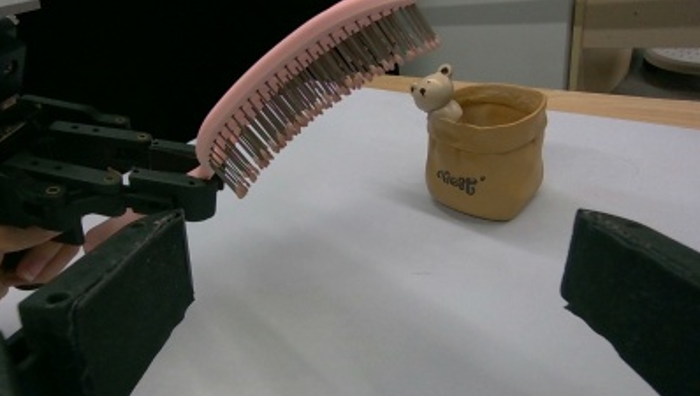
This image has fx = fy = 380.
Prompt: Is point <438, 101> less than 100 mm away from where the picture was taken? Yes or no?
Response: no

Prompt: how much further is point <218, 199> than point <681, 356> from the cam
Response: ~332 mm

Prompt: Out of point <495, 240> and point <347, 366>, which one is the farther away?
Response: point <495, 240>

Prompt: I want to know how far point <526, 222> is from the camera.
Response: ~272 mm

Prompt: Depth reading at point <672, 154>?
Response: ~296 mm

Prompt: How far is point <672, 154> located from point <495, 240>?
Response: ~162 mm

